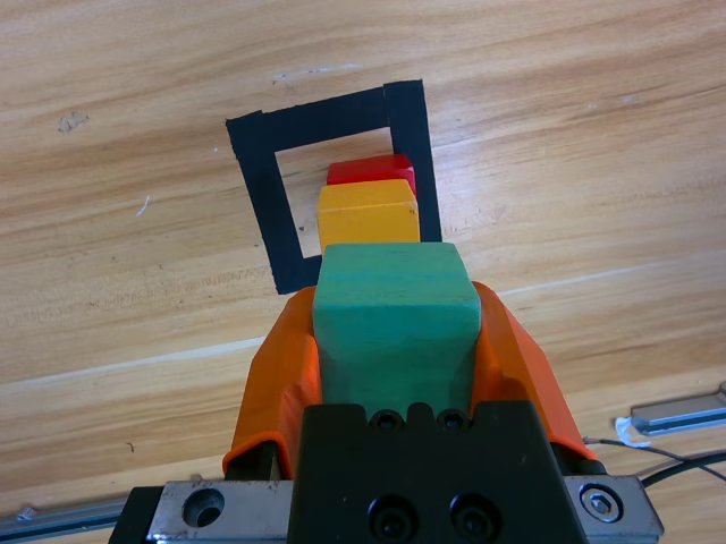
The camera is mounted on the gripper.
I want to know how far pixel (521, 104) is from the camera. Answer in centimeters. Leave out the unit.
23.0
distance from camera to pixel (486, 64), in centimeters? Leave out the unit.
22.1
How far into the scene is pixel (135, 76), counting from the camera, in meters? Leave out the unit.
0.218
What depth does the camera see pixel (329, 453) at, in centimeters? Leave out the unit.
7.2
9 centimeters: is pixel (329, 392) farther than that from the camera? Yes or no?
Yes
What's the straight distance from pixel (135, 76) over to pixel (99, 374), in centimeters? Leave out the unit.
19.0
